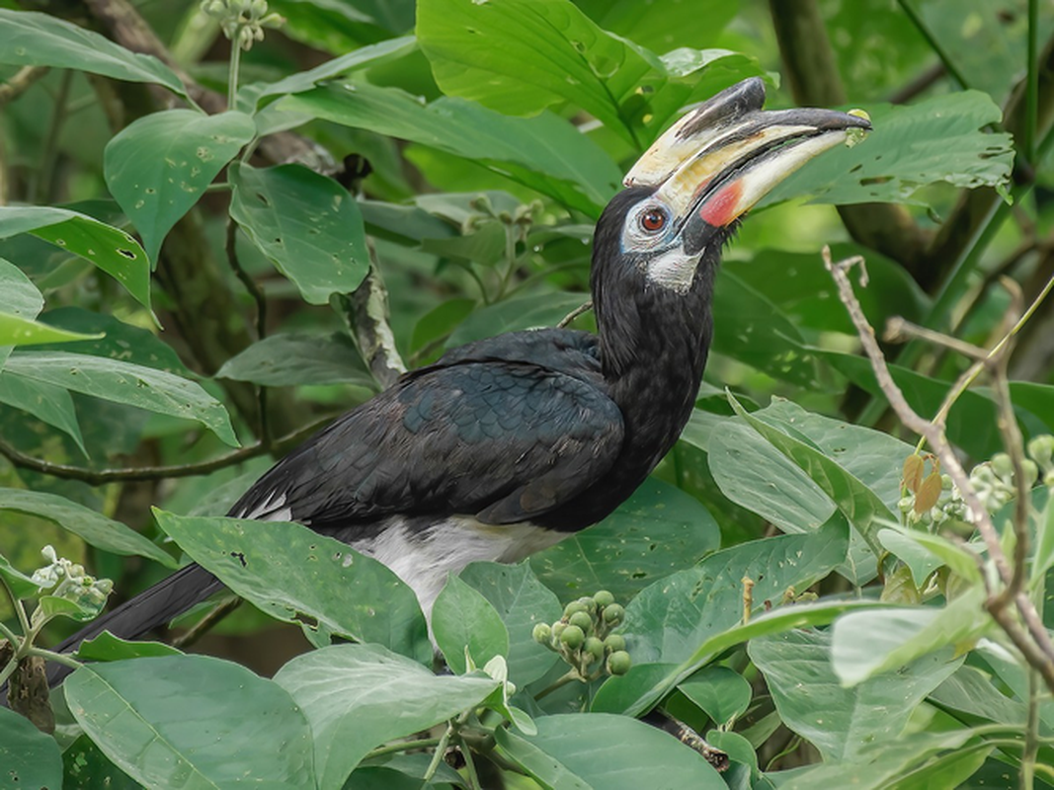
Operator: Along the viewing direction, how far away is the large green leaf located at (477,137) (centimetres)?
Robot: I'd estimate 109.8 centimetres.
